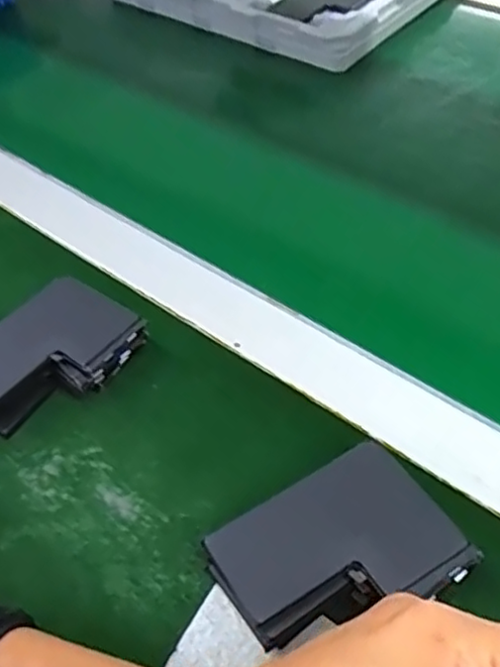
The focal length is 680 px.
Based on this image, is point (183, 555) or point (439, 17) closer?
point (183, 555)

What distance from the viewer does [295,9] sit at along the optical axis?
60.3cm

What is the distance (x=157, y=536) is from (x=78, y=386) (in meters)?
0.090

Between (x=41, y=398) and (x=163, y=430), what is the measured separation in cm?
6.7

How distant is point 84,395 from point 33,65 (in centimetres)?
49.8

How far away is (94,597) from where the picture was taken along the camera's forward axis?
0.926 feet

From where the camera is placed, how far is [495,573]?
275mm

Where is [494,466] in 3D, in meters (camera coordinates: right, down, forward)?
(0.114, 0.063, 0.320)

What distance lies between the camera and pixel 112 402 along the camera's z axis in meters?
0.351

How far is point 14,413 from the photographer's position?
339mm

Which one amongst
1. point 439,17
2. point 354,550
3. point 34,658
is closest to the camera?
point 34,658

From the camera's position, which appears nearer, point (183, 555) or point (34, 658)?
point (34, 658)

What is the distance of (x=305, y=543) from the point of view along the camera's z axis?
0.270m

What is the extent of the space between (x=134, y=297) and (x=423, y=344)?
1.545 ft

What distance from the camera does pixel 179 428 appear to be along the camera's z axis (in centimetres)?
34.0

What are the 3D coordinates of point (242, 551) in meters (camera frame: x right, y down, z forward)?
(-0.003, 0.088, 0.271)

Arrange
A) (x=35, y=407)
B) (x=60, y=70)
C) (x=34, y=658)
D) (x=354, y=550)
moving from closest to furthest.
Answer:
1. (x=34, y=658)
2. (x=354, y=550)
3. (x=35, y=407)
4. (x=60, y=70)

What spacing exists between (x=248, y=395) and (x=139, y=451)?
2.48 inches

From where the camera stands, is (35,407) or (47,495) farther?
(35,407)

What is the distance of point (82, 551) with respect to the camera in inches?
11.72

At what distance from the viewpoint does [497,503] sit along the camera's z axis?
0.305m

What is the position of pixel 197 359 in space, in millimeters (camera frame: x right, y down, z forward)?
(-29, 15, 372)

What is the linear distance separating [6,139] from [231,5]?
1.091 feet
